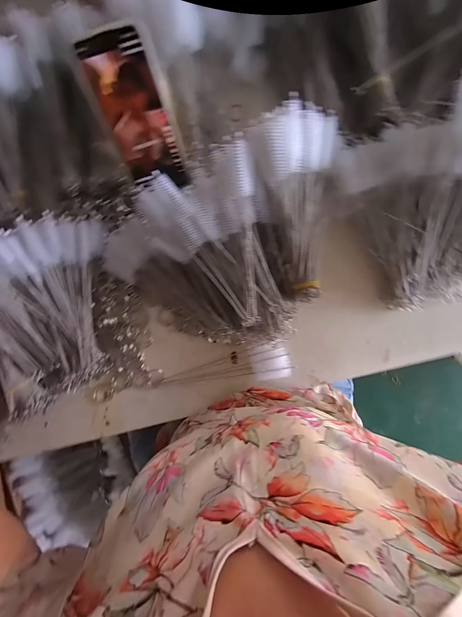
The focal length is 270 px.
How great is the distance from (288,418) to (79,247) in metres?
0.331

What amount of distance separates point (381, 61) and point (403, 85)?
0.061 m

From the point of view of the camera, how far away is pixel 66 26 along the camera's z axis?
1.060 feet

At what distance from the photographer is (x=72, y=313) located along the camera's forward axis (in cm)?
35.1

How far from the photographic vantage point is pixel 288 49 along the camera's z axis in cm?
34.0

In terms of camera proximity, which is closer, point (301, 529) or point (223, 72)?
point (301, 529)

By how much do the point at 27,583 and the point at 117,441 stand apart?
0.449 m

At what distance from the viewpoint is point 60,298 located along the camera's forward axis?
0.348m

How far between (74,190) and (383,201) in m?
0.397

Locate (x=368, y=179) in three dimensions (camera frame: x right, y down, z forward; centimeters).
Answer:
(16.5, -15.5, 32.0)

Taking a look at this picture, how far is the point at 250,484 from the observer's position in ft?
0.674

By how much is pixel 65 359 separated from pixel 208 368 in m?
0.191

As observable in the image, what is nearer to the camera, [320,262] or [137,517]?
[137,517]

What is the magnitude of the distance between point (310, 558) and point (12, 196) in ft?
1.658

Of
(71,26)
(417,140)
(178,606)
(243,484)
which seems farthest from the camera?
(71,26)

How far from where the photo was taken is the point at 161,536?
20.0cm

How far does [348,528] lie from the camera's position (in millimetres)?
165

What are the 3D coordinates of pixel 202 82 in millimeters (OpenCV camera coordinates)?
(-39, -303, 358)

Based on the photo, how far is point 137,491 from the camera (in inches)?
9.39

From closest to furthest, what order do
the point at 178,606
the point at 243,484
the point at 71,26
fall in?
1. the point at 178,606
2. the point at 243,484
3. the point at 71,26

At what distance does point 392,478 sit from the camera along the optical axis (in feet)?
0.635

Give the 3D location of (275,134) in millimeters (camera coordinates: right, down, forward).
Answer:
(43, -168, 258)

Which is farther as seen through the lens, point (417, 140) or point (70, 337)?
point (70, 337)
